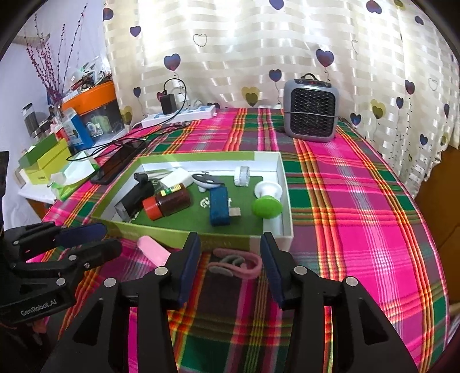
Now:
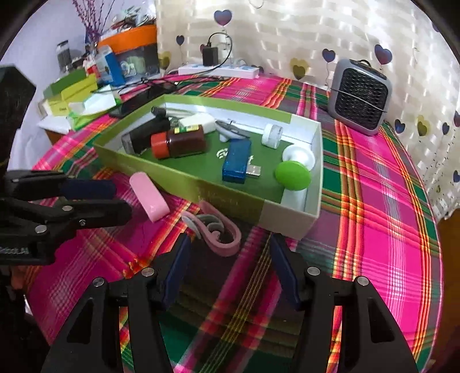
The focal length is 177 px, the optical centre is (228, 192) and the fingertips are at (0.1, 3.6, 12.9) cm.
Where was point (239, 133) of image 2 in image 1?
[215, 182]
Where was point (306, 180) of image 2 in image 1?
[279, 209]
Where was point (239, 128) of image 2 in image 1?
[213, 176]
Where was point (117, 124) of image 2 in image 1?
[106, 194]
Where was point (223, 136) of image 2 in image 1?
[202, 187]
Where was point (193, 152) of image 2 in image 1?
[181, 207]
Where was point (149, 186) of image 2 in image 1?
[155, 246]
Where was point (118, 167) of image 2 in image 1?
[120, 234]
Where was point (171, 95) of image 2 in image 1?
[145, 156]
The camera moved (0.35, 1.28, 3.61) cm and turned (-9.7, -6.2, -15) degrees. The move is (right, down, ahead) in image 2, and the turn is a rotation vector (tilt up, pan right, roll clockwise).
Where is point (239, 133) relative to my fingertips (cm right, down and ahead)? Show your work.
Match in image 1: (215, 182)
Lens distortion: too large to triangulate
Depth ≈ 18.5 cm
Right of the camera ≈ 1.2 cm
Down from the camera ≈ -6.4 cm
From the fingertips = (right, down, depth) − fingertips = (1.2, -6.4, 18.5) − (0.1, 3.6, 12.9) = (1.1, -10.0, 5.6) cm
Between the fingers? no
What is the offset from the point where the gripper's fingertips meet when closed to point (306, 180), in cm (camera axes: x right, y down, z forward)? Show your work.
Match in image 1: (279, 209)
Lens distortion: too large to triangulate
Depth ≈ 14.1 cm
Right of the camera ≈ 6.7 cm
Down from the camera ≈ -1.1 cm
From the fingertips = (right, down, depth) − fingertips = (6.7, -1.1, 14.1) − (0.1, 3.6, 12.9) = (6.6, -4.7, 1.2) cm
Between the fingers? no
